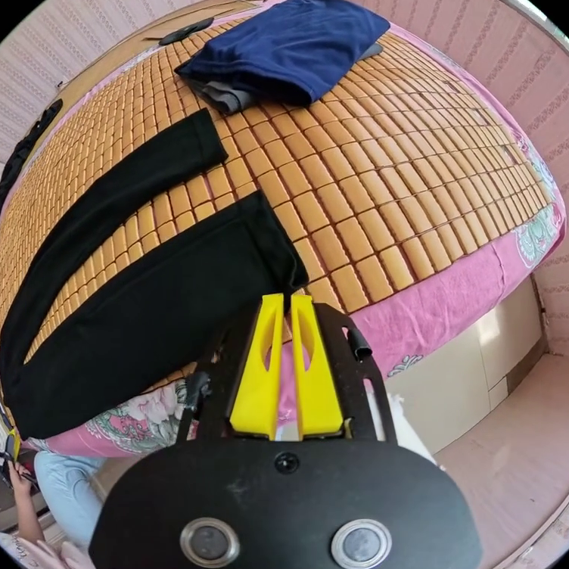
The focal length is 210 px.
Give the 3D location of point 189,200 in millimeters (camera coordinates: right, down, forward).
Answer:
(-91, -81, 184)

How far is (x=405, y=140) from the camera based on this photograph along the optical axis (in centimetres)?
16.9

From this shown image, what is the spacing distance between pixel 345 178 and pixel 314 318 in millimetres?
135

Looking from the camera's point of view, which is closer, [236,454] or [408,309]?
[236,454]

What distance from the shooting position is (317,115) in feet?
0.59

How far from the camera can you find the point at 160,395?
16.9 cm

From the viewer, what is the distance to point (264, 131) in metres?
0.18

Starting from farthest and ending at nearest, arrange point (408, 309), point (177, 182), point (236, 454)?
1. point (177, 182)
2. point (408, 309)
3. point (236, 454)

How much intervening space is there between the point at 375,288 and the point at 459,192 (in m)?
0.14

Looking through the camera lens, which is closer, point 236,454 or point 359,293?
point 236,454

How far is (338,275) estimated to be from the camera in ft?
0.52

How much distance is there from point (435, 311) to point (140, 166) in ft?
1.10

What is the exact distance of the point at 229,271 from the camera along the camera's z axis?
17.0 cm

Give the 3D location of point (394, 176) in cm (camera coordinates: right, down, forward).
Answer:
(9.9, -9.9, 16.4)

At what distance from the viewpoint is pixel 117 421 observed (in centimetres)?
17.1

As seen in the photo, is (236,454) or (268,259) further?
(268,259)

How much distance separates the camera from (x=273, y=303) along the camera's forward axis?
11.0 cm

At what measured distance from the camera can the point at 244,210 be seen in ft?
0.57

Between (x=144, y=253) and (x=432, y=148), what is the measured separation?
0.32 meters

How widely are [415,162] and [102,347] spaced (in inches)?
14.40

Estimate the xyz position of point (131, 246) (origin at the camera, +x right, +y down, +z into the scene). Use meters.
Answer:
(-0.159, -0.041, 0.185)

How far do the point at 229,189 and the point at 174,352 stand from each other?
0.505 ft

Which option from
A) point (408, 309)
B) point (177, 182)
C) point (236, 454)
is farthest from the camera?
point (177, 182)
